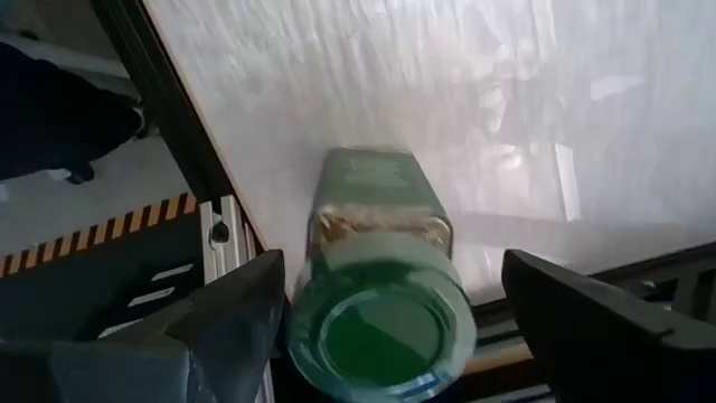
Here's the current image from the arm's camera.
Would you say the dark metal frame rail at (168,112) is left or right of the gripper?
left
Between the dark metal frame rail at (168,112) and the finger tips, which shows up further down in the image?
the finger tips
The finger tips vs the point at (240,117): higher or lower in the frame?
lower
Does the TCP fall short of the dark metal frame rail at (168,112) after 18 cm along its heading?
no
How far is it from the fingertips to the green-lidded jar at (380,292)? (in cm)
2.9 cm
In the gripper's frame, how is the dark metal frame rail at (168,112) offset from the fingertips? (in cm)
left: 10.3 cm / up: 3.6 cm / forward: 8.2 cm
